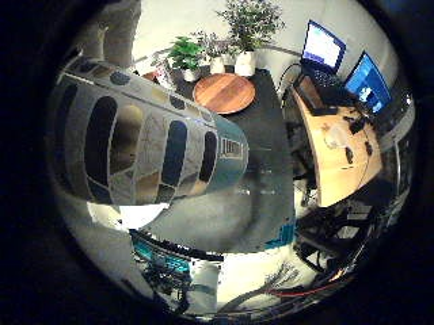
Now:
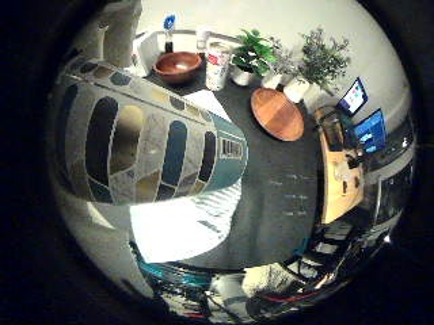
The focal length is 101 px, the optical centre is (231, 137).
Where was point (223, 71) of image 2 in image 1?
[167, 77]
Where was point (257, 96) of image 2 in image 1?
[199, 85]
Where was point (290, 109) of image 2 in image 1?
[239, 83]
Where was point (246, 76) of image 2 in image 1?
[190, 72]
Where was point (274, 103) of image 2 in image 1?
[219, 84]
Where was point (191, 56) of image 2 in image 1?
[151, 74]
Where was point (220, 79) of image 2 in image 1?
[168, 84]
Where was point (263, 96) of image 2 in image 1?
[207, 83]
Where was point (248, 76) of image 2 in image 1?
[192, 71]
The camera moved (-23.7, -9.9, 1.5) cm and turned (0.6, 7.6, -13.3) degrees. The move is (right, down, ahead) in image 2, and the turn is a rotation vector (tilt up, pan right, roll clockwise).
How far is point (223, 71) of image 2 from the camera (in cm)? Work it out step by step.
In image 1: (167, 77)
Lens distortion: too large to triangulate
Estimated depth: about 31.3 cm
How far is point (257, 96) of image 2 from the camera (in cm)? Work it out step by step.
In image 1: (199, 85)
Lens distortion: too large to triangulate
Estimated depth: about 38.5 cm
